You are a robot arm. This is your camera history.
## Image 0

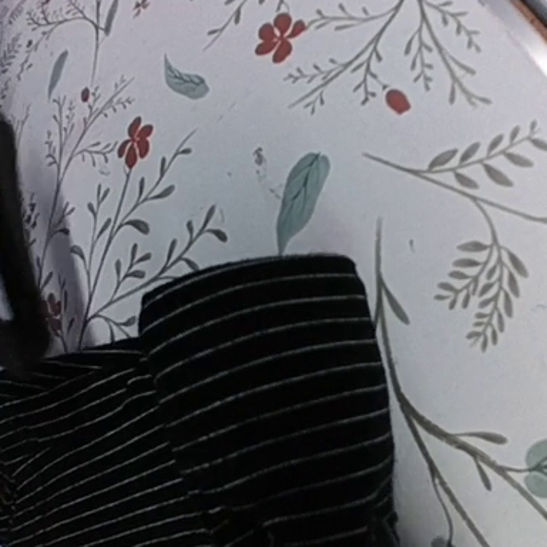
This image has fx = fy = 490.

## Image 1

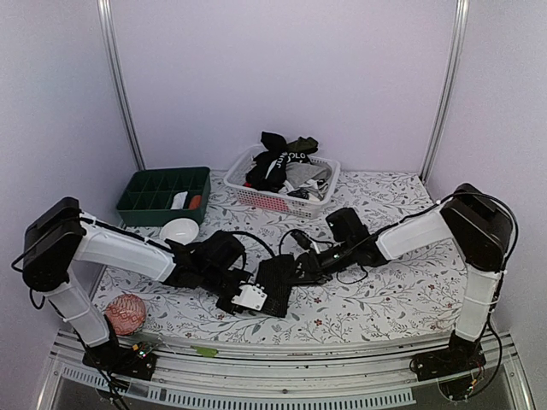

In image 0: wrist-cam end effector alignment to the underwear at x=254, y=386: 14 millimetres to the left / 29 millimetres up
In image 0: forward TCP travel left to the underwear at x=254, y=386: 16 millimetres
